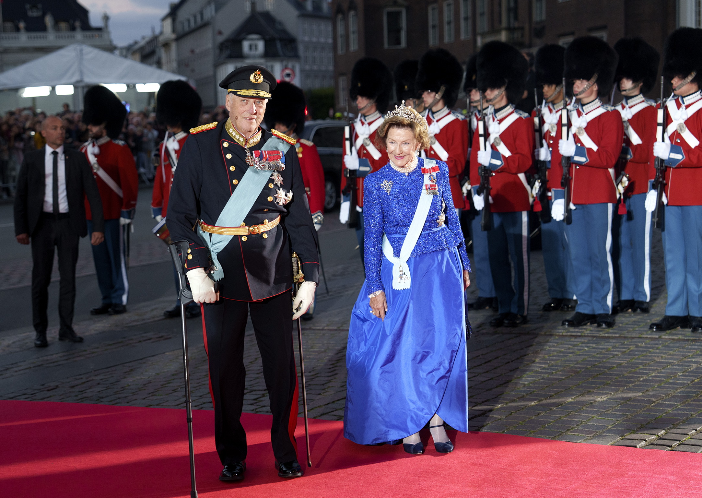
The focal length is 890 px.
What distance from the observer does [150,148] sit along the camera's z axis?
2800 cm

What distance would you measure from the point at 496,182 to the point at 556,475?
3.91 m

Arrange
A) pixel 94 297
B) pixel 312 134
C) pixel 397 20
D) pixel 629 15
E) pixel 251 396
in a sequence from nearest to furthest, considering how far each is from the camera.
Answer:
pixel 251 396 → pixel 94 297 → pixel 312 134 → pixel 629 15 → pixel 397 20

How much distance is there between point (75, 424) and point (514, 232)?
409 centimetres

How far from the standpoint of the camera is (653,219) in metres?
7.27

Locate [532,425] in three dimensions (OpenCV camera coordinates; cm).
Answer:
(102, 99, 500)

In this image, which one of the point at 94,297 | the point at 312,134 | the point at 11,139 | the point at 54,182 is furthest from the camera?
the point at 11,139

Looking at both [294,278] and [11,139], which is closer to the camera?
[294,278]

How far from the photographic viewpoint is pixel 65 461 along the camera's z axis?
471 cm

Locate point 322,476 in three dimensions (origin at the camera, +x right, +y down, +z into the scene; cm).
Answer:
(-14, 110, 434)

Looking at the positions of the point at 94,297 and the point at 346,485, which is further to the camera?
the point at 94,297

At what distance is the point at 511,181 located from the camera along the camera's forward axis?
7715 millimetres

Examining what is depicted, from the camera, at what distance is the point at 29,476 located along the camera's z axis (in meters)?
4.47

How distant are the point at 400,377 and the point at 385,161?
12.6ft

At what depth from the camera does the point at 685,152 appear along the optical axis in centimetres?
701

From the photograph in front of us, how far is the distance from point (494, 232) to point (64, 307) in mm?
3825

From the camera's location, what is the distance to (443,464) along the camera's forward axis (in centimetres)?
445

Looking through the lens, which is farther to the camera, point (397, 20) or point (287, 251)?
point (397, 20)

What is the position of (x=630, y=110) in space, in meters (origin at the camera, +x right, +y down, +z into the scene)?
(2.54, -1.26, 8.12)

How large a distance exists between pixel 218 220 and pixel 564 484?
2.02 meters

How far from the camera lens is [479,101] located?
877 centimetres

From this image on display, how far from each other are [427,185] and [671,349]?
298 centimetres

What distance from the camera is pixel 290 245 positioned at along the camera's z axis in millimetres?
4426
